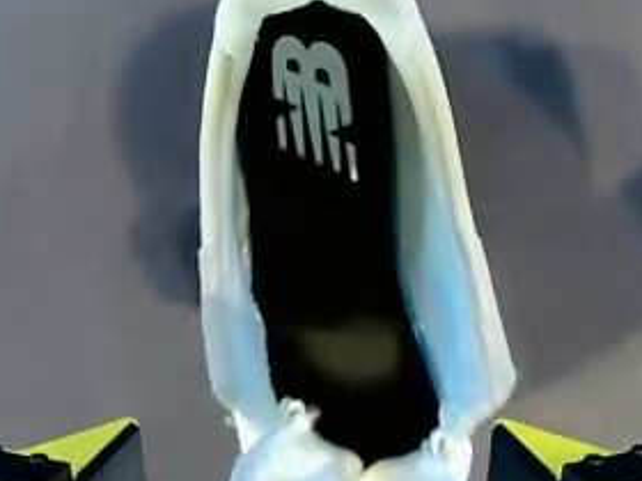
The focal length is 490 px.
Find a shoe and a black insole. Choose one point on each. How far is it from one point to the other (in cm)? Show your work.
Shoe: pixel (356, 186), depth ≈ 18.2 cm
Black insole: pixel (315, 129), depth ≈ 17.8 cm
Gap across the image ≈ 2.6 cm
Depth gap = 18.2 − 17.8 = 0.4 cm
Total distance = √(gap across the image² + depth gap²) = √(2.6² + 0.4²) = 2.6 cm
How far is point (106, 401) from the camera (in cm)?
24.9
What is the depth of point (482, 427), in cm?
24.7
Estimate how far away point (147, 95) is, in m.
0.212
